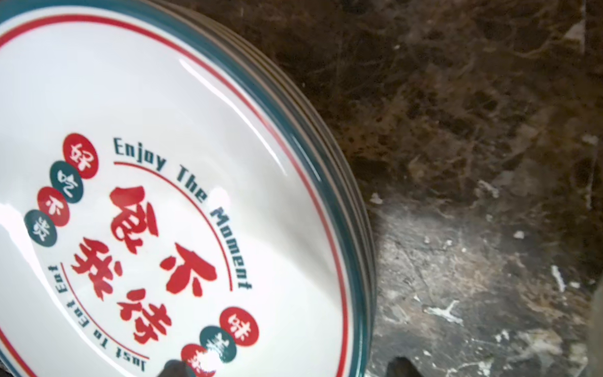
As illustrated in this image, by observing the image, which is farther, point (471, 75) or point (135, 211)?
point (135, 211)

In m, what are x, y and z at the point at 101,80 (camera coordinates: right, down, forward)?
(-0.072, -0.036, 0.119)

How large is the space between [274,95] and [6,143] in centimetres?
12.5

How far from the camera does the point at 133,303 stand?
160mm

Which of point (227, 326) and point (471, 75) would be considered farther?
point (227, 326)

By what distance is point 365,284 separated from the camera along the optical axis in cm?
11.2

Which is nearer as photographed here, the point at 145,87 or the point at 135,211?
the point at 145,87

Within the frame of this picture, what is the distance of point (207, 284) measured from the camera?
14.5 cm

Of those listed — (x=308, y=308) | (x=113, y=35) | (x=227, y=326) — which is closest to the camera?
(x=113, y=35)

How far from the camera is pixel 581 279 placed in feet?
0.417

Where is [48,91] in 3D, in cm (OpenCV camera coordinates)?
(-9.7, -3.4, 12.6)

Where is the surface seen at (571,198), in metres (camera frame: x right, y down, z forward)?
(0.092, 0.003, 0.120)

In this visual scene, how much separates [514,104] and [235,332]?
0.134 meters

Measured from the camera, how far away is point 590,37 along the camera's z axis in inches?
4.14

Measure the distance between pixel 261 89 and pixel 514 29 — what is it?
3.23 inches

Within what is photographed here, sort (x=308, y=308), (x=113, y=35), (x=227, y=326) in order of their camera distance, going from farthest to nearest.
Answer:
(x=227, y=326)
(x=308, y=308)
(x=113, y=35)

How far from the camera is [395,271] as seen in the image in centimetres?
14.6

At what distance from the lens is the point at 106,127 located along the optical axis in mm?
131

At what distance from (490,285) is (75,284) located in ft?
0.618

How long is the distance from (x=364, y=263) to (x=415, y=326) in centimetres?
6.2

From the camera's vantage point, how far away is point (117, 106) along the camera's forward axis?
0.124 meters

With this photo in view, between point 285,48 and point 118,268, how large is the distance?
4.67 inches

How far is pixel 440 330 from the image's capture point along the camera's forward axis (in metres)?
0.148
